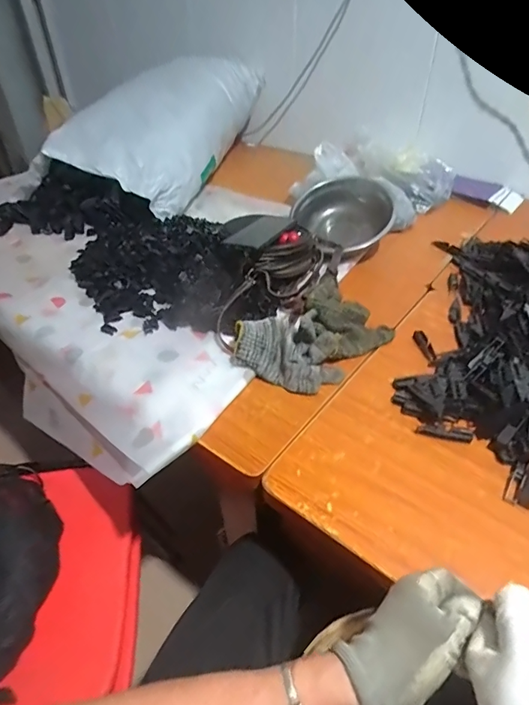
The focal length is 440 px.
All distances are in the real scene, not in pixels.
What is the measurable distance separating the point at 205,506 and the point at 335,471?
55.2cm

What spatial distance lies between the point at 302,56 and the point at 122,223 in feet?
2.364

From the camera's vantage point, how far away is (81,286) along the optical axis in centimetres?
80.0

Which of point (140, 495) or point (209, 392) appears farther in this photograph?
point (140, 495)

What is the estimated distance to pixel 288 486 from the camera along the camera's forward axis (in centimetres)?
49.5

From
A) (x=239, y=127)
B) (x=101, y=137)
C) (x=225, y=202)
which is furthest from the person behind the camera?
(x=239, y=127)

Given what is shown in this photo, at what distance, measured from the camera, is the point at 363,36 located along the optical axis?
42.59 inches

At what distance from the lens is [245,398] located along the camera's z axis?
593mm

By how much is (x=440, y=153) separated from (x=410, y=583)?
1.053 metres

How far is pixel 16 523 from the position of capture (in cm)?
59.1

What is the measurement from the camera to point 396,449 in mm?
534

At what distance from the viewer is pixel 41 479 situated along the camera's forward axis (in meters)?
0.706

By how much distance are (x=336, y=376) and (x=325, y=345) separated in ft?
0.157

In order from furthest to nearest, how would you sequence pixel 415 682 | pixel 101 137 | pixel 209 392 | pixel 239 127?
pixel 239 127 > pixel 101 137 > pixel 209 392 > pixel 415 682

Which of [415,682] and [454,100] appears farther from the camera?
[454,100]

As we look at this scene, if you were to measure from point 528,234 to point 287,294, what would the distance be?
0.564 meters

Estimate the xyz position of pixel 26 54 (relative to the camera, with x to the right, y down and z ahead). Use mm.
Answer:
(-887, -1111, 1625)

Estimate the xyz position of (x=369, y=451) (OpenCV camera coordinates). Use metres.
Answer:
(0.128, 0.121, 0.532)

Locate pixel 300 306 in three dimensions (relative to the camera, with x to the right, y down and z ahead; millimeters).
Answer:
(57, -73, 696)

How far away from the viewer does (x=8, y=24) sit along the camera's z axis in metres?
1.588

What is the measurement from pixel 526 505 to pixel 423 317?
0.339m

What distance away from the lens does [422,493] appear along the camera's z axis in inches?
19.24

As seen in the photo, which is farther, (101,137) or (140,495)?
(101,137)
